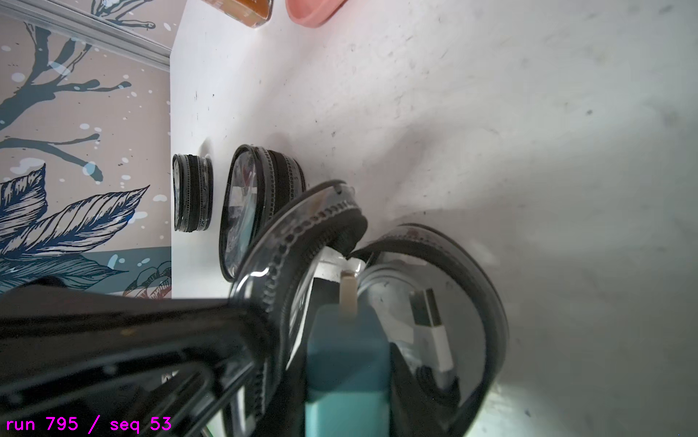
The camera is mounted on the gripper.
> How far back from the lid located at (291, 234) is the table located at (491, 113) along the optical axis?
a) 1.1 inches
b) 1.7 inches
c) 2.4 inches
a
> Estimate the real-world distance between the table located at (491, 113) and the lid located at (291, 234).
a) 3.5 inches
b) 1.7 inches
a
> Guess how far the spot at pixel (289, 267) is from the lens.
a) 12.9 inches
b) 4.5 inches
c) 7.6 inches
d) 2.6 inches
d
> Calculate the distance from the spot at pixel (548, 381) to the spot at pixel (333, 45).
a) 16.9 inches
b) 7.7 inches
b
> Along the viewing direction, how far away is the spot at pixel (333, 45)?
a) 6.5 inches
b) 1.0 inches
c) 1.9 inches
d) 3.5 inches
a
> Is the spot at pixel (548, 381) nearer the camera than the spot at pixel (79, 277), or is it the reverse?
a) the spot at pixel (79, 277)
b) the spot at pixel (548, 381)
b
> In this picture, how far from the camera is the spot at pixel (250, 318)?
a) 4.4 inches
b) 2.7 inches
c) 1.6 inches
b
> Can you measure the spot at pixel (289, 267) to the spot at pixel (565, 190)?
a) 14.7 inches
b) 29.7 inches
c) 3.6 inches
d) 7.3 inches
c
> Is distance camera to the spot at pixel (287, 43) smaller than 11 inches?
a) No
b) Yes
b
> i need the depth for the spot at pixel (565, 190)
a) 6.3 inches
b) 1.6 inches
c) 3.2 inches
c
